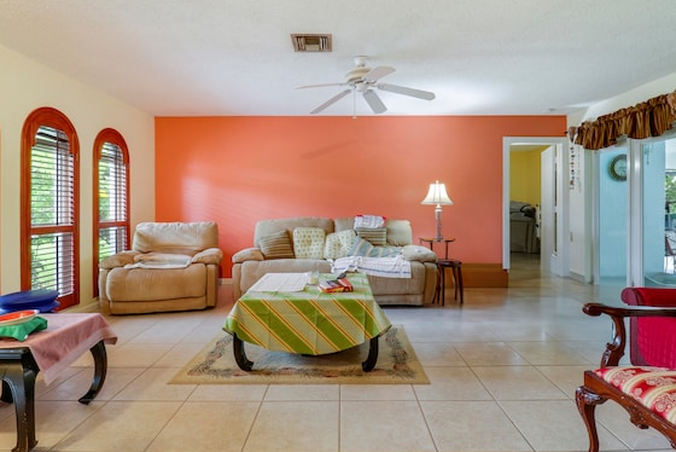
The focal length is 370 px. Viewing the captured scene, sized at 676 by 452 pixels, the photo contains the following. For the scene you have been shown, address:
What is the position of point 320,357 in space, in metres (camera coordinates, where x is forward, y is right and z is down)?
(2.73, -0.13, 0.96)

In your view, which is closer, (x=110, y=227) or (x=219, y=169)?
(x=110, y=227)

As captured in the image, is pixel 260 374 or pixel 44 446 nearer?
pixel 44 446

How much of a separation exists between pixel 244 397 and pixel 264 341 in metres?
0.36

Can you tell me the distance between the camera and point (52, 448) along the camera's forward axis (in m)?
1.72

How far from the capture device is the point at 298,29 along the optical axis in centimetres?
260

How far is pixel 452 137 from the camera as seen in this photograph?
5181 millimetres

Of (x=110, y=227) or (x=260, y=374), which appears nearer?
(x=260, y=374)

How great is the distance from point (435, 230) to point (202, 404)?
399 centimetres

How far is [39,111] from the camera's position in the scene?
3.28 m

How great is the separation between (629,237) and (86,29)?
5.66 m

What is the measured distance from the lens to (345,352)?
2812 millimetres

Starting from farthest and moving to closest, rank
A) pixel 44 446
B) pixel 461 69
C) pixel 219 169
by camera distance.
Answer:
pixel 219 169 → pixel 461 69 → pixel 44 446

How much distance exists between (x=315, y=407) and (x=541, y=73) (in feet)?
11.6

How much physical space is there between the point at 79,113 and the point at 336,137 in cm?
302

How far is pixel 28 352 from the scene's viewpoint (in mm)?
1658

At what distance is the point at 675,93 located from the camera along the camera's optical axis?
3.22m

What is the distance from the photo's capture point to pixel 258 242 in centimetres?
460

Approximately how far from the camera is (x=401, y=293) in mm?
4040

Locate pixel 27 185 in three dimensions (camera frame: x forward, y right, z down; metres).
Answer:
(3.17, -2.69, -0.35)

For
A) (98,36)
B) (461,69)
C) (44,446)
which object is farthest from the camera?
(461,69)

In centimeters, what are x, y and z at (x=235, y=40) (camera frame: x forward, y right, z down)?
(277, -78, -142)

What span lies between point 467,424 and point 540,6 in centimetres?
252
